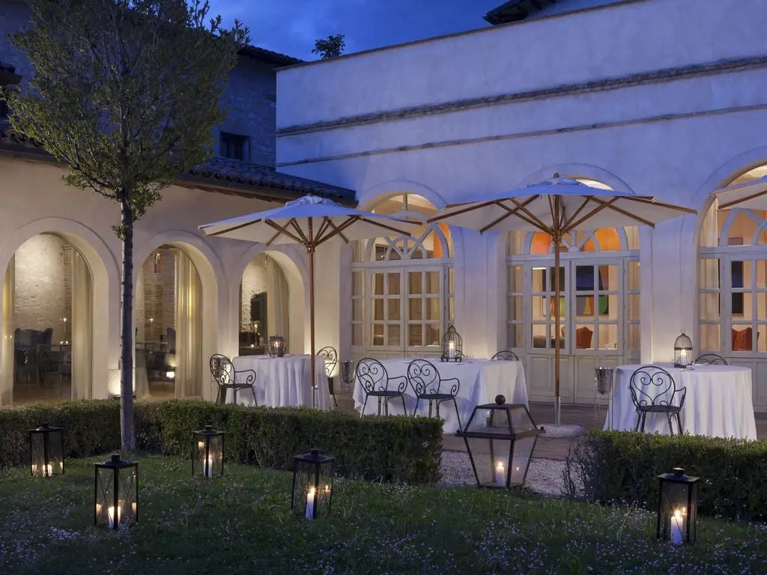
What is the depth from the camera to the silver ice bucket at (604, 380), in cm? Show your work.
Opposite edges: (604, 366), (604, 395)
True size across the line of sight ≈ 27.6 cm
Size in the image = 395 - 366 = 29 px
Focal length ≈ 940 px
Depth = focal length · true size / size in the image = 940 · 27.6 / 29 = 894.6 cm
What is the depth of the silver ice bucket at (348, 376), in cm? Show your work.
Opposite edges: (348, 359), (348, 389)
True size across the line of sight ≈ 34.6 cm
Size in the image = 389 - 359 = 30 px
Depth = focal length · true size / size in the image = 940 · 34.6 / 30 = 1084.1 cm
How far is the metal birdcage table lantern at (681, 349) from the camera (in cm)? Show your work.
Opposite edges: (683, 331), (683, 367)
True size across the line of sight ≈ 35.8 cm
Size in the image = 367 - 331 = 36 px
Depth = focal length · true size / size in the image = 940 · 35.8 / 36 = 934.8 cm
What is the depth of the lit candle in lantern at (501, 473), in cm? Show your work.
Opposite edges: (501, 460), (500, 486)
True size across the line of sight ≈ 16.5 cm
Size in the image = √((501 - 500)² + (486 - 460)²) = 26 px
Depth = focal length · true size / size in the image = 940 · 16.5 / 26 = 596.5 cm
